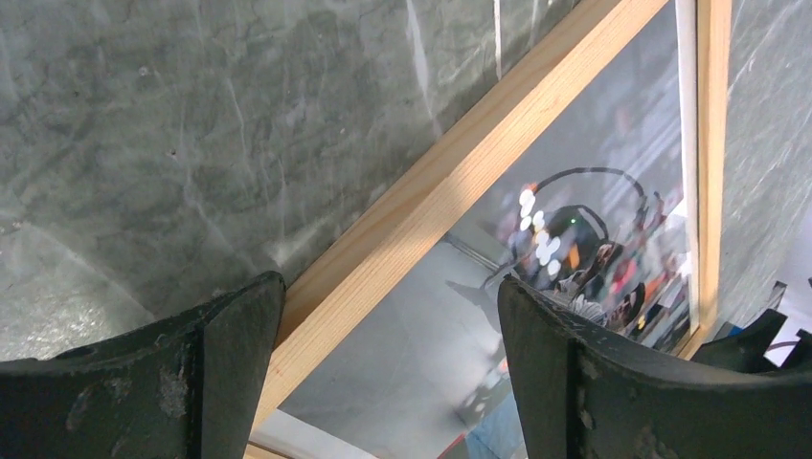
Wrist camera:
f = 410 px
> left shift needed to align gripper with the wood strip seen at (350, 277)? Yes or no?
Yes.
